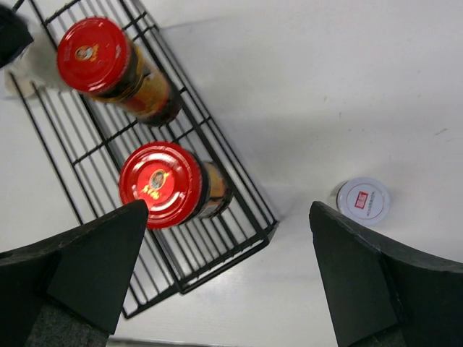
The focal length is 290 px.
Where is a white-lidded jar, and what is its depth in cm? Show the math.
Pixel: (362, 198)
Endpoints: (340, 187), (388, 211)
Span in the image = √((388 − 340)² + (211 − 187)²) = 54 px
True span ≈ 6.4 cm
Depth = focal length × true span ÷ span in the image = 290 × 6.4 ÷ 54 = 34.4 cm
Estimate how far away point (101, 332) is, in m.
0.103
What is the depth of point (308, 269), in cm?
44.8
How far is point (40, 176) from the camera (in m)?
0.550
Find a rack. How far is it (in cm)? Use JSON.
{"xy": [87, 136], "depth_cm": 54.0}
